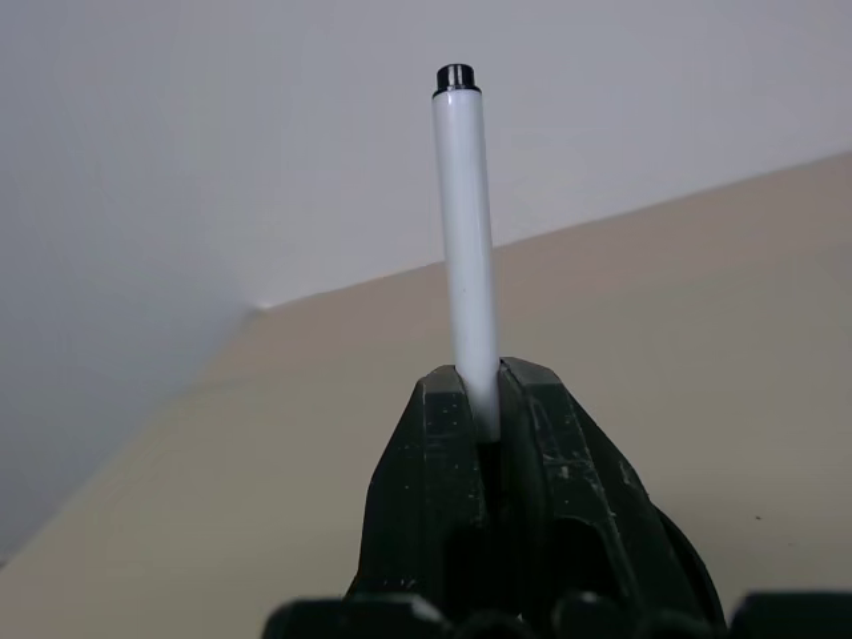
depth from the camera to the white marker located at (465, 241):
8.9 cm
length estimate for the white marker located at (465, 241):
6.2 cm
